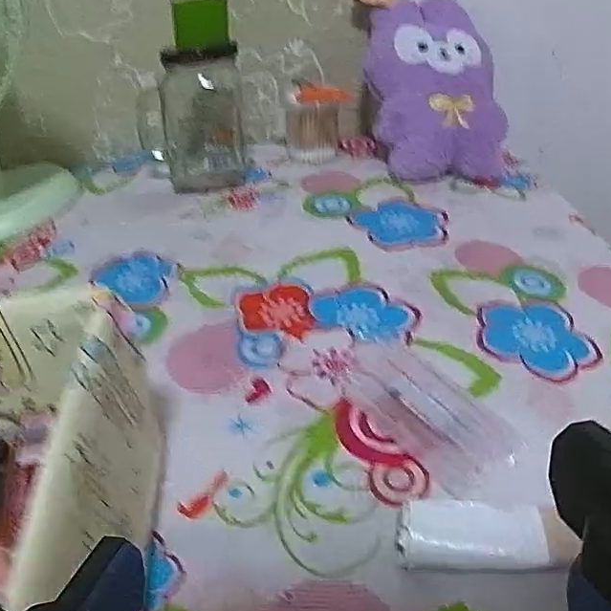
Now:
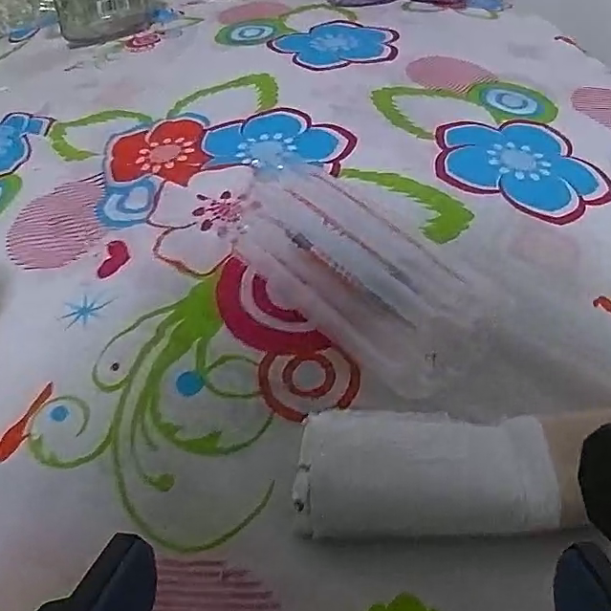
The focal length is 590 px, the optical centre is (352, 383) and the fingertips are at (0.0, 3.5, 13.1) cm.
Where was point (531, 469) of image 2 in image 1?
[534, 536]
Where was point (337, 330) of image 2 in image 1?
[416, 451]
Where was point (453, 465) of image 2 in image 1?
[491, 532]
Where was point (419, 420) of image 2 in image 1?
[470, 506]
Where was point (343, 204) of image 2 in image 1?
[416, 367]
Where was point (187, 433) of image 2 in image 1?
[324, 509]
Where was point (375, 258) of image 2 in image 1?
[440, 407]
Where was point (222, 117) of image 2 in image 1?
[321, 285]
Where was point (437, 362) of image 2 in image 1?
[480, 473]
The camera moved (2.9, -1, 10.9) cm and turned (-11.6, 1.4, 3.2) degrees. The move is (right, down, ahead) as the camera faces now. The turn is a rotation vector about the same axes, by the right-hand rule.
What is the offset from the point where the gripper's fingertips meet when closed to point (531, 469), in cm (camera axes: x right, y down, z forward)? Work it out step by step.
In image 1: (534, 536)
Lens distortion: too large to triangulate
Depth by eye ≈ 13.9 cm
Right of the camera ≈ 4.4 cm
Down from the camera ≈ 2.1 cm
Offset = (right, down, depth) − fingertips = (4.4, 2.1, 13.9) − (0.0, 3.5, 13.1) = (4.4, -1.4, 0.8) cm
Between the fingers? maybe
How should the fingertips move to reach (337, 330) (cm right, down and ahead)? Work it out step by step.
In image 1: (416, 451)
Lens distortion: small
With the camera's turn undone = (416, 451) rotated by (11.6, -1.4, -3.2) degrees = (402, 328)
Parallax in x = 402 − 337 = 65 px
Pixels from centre = 402 − 352 = 50 px
Depth = (focal length × move right − pixels from centre × move ahead) / parallax = (590 × 2.9 − 50 × 10.9) / 65 = (1711 − 545) / 65 = 1166 / 65 = 17.9 cm
Right of the camera = (x − centre x) × depth / focal length = (337 − 352) × 17.9 / 590 = -0.5 cm
Down from the camera = (y − centre y) × depth / focal length = (330 − 383) × 17.9 / 590 = -1.6 cm
Offset = (right, down, depth) − fingertips = (-0.5, -1.6, 17.9) − (0.0, 3.5, 13.1) = (-0.5, -5.1, 4.8) cm
Between the fingers? no
